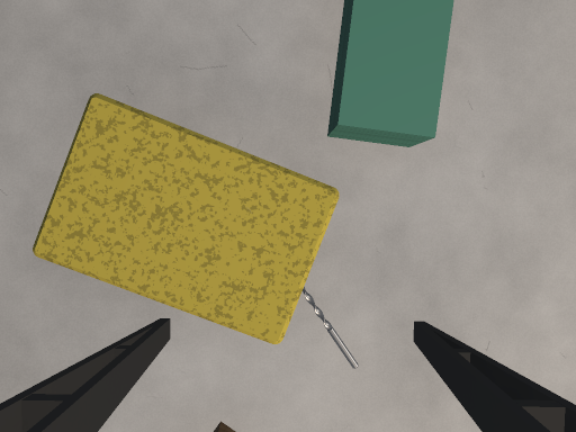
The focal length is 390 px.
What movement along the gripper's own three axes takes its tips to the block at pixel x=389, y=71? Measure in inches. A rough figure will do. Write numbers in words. Right two inches; up four inches; forward one inch
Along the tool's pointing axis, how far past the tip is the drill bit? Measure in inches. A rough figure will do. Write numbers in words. Two inches
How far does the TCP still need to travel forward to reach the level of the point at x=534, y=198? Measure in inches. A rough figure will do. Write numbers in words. Three inches
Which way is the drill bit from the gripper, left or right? Right
